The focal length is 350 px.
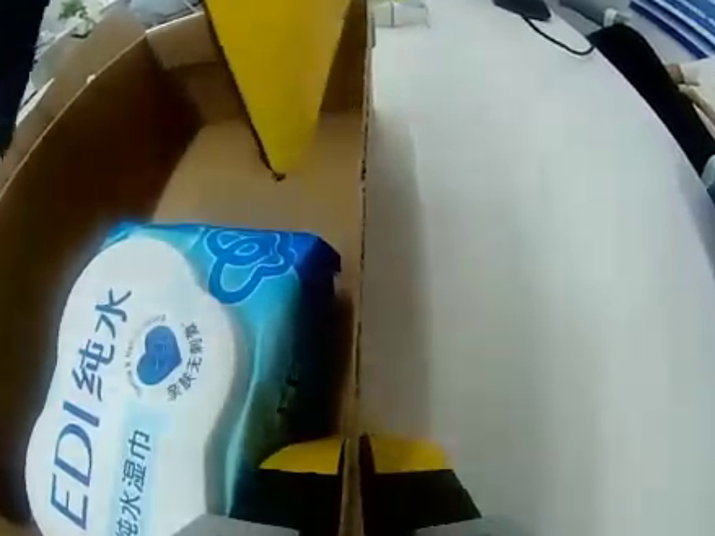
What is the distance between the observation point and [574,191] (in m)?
0.182

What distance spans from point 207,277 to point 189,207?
111mm

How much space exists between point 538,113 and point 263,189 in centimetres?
21.6

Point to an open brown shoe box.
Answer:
[20,264]

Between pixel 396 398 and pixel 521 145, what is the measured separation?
18.1 centimetres

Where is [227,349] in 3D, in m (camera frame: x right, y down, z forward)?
(-0.031, 0.019, 0.076)

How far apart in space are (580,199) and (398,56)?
0.208 m

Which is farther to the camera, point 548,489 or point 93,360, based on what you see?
point 548,489

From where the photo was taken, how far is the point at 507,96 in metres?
0.237

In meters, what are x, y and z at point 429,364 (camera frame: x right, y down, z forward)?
(0.029, 0.039, 0.135)

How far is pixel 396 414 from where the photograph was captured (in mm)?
125

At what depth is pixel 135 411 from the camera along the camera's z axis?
66mm

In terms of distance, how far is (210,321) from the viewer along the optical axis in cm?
8.0

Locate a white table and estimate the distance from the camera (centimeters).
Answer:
[543, 295], 14.7 centimeters

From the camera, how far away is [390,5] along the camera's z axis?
0.301m

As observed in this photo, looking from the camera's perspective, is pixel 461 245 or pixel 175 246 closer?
pixel 175 246

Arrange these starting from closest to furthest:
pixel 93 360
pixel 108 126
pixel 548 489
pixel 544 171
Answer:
pixel 93 360 < pixel 548 489 < pixel 108 126 < pixel 544 171

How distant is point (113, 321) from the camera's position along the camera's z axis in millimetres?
79

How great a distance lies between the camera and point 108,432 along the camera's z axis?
6.3 centimetres
